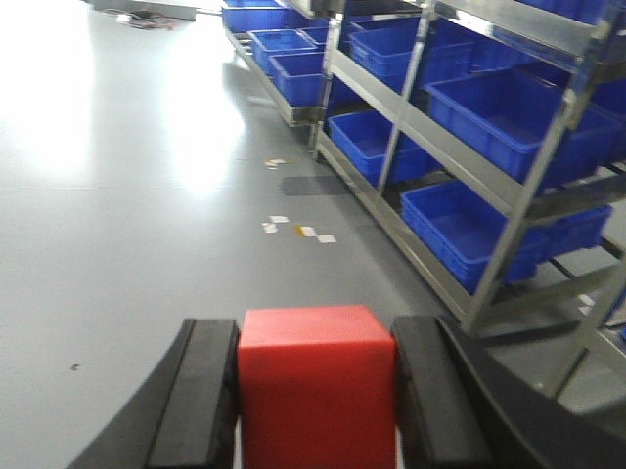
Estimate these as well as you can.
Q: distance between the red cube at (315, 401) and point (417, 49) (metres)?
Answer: Approximately 1.70 m
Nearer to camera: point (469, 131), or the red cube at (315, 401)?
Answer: The red cube at (315, 401)
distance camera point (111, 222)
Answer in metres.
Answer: Approximately 1.78 m
